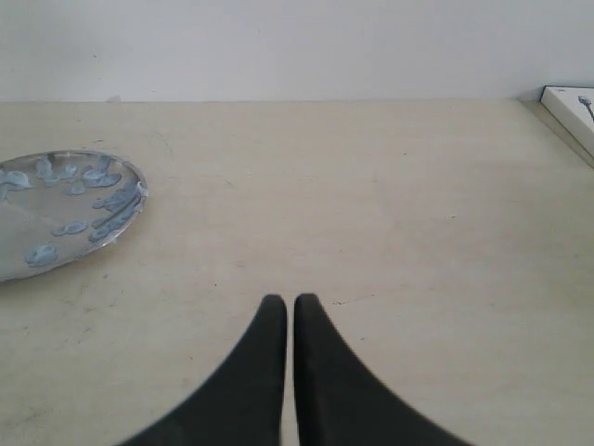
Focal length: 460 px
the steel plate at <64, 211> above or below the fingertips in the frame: above
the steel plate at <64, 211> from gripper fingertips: 39 cm
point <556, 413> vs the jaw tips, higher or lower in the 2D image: lower
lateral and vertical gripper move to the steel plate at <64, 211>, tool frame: 22 cm left and 9 cm down
